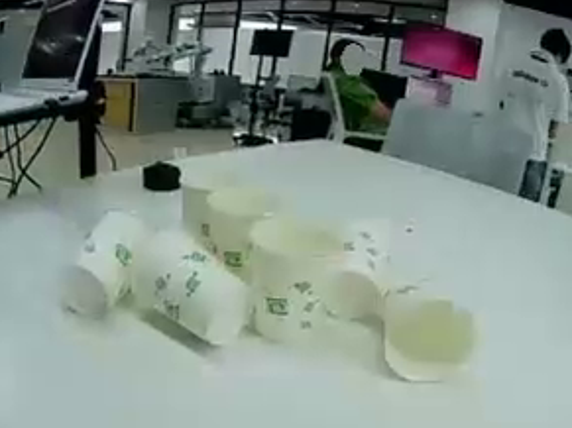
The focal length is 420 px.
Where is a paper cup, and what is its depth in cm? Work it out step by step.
Pixel: (181, 283)
Edges: (173, 321), (210, 256)
Size in the image = sqrt((210 - 173)^2 + (321 - 256)^2) = 75 px
Physical size ≈ 5.7 cm
Distance from the camera = focal length * physical size / size in the image = 420 * 5.7 / 75 = 31.9 cm
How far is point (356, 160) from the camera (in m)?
1.02
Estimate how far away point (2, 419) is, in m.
0.20
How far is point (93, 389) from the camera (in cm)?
24.1
